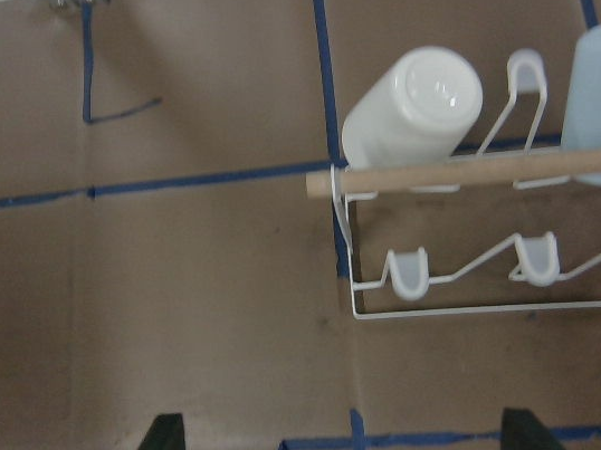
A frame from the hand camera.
Say the depth of the point at (65, 422). In cm, please.
45.6 centimetres
How far into the scene is the point at (591, 346), counting from the camera, in cm?
40.1 centimetres
The point at (101, 204) is how far from the point at (65, 422), in cm?
19.9 centimetres
what's the real distance the point at (286, 111) to the point at (591, 346)
In cm, please.
32.4 centimetres
Checking: how far is the point at (72, 254) from my camera right now, in cm?
48.9 centimetres
Say the depth of the point at (527, 8). In cm, please.
46.9 centimetres
